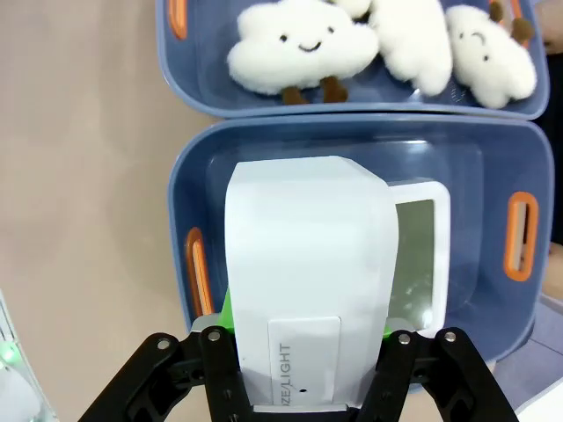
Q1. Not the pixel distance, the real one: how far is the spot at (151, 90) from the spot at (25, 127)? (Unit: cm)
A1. 13.2 centimeters

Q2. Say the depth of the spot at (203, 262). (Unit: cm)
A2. 19.7 centimeters

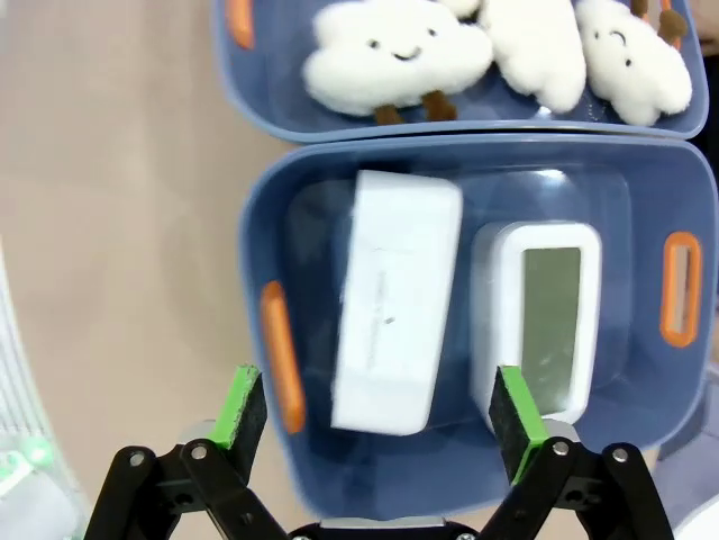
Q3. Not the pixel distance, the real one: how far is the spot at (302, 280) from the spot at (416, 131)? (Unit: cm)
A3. 12.7 centimeters

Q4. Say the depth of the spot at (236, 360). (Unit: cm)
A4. 26.9 centimeters

